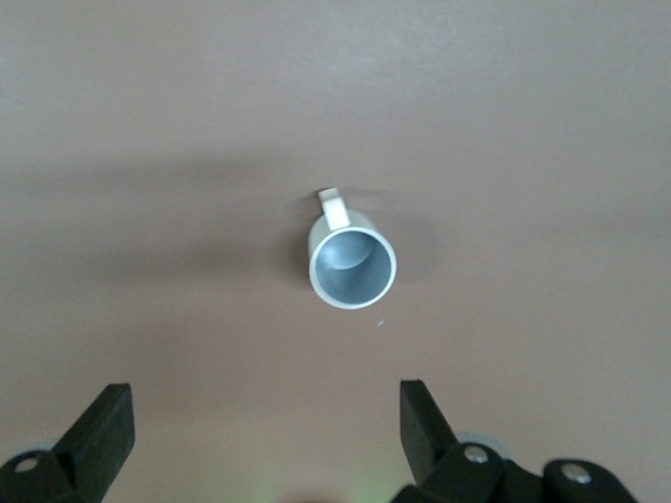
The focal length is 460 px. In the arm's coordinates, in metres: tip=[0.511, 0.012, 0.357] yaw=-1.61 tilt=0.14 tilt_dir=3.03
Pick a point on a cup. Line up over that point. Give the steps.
Cup: pixel (353, 259)
Going straight down, the gripper lands at: (287, 196)
Gap right in the picture ≈ 0.073 m
Gap up in the picture ≈ -0.069 m
Picture right, in the arm's axes = (cos(yaw), sin(yaw)) = (cos(-1.61), sin(-1.61)) = (-0.039, -0.999)
Picture up, in the arm's axes = (-sin(yaw), cos(yaw)) = (0.999, -0.039)
Move = gap right × picture right + gap up × picture up = 0.073 × (-0.039, -0.999) + (-0.069) × (0.999, -0.039) = (-0.072, -0.070) m
Goal = tip + move = (0.511, 0.012) + (-0.072, -0.070) = (0.439, -0.058) m
Distance to move = √((-0.072)² + (-0.070)²) = 0.100 m
Lined up to begin with (within 0.02 m)? 0.100 ≥ 0.02, so no
